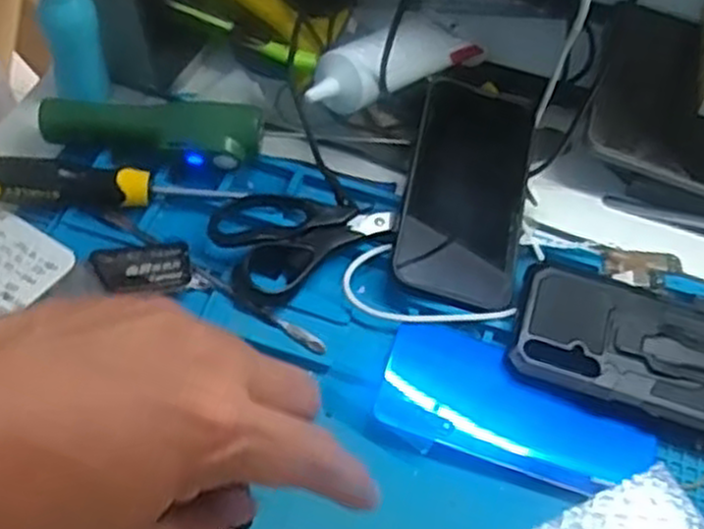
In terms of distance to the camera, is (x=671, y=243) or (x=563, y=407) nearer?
(x=563, y=407)

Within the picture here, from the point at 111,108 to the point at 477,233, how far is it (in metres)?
0.237

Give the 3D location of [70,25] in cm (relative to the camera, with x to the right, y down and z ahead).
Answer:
(-17.5, -14.8, 49.0)

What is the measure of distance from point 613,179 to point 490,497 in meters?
0.255

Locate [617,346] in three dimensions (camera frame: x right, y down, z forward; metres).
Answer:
(0.146, 0.046, 0.431)

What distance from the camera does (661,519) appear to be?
37.9 centimetres

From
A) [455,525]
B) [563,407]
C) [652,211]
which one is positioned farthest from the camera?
[652,211]

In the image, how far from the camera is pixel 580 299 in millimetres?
447

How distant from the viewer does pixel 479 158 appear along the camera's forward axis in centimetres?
49.4

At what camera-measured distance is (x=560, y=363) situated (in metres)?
0.424

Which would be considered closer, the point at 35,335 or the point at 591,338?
the point at 35,335

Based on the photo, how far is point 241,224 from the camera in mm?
474

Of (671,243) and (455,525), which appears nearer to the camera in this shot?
(455,525)

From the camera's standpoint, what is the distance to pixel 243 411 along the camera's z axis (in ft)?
0.757

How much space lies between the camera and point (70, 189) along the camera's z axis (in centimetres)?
47.6

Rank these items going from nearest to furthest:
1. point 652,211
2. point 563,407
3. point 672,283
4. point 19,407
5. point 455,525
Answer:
point 19,407 → point 455,525 → point 563,407 → point 672,283 → point 652,211

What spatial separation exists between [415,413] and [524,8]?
358 mm

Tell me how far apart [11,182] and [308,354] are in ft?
0.674

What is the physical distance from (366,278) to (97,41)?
0.774 ft

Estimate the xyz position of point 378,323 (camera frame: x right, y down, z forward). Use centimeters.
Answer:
(1.5, 3.3, 44.2)

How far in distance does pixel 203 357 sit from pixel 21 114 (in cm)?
36.4

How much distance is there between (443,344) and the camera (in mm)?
441

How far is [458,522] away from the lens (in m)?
0.388
